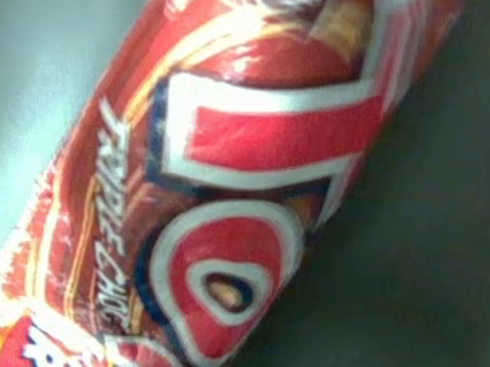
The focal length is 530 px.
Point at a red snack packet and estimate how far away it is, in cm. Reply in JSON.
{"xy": [283, 42], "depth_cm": 6.2}
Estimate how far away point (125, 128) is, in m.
0.071
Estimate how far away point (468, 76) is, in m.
0.077
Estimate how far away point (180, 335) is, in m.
0.076
